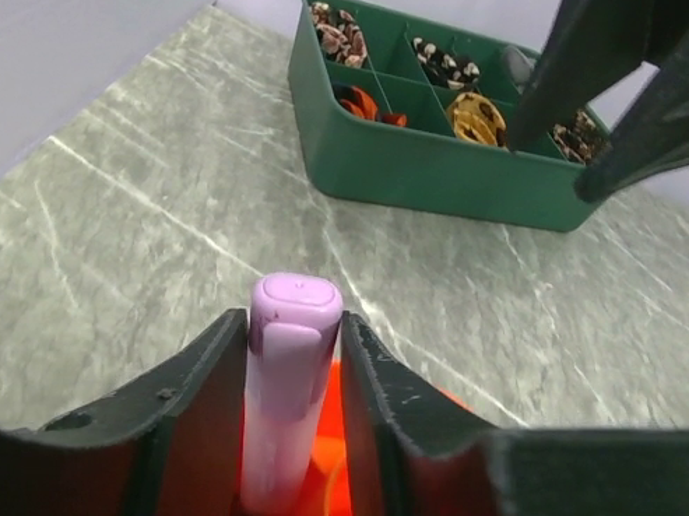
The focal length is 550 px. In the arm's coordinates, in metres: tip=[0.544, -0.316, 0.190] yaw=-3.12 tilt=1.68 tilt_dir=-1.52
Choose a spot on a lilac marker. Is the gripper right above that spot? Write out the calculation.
Lilac marker: at (294, 305)
Spot straight below the gripper: (293, 324)
Error right in the image ~ -0.002 m
Error up in the image ~ -0.002 m
Image right, in the arm's axes = (cos(yaw), sin(yaw)) = (cos(-3.12), sin(-3.12)) = (-1.000, -0.022)
Image up, in the arm's axes = (-sin(yaw), cos(yaw)) = (0.022, -1.000)
Move = error right * image right + error up * image up = -0.002 * (-1.000, -0.022) + (-0.002) * (0.022, -1.000) = (0.002, 0.002) m
Target = tip + move = (0.544, -0.316) + (0.002, 0.002) = (0.546, -0.314) m
Length of the move = sqrt(0.002**2 + 0.002**2) = 0.003 m
Lined up (within 0.02 m)? 0.003 < 0.02, so yes
